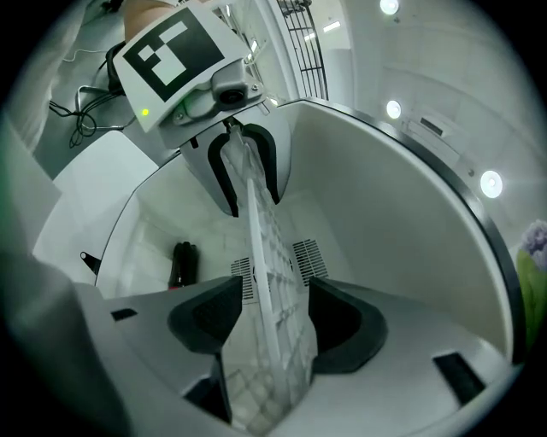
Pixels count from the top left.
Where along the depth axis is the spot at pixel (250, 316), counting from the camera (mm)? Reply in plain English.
Looks like 200 millimeters.
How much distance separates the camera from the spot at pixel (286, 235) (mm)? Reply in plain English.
272 millimeters, roughly.
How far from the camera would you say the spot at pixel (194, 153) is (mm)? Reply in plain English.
About 98 millimeters from the camera.
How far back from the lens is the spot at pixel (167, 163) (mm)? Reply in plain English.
Maybe 204 millimeters.
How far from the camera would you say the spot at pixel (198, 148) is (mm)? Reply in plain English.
It's roughly 97 millimeters from the lens.
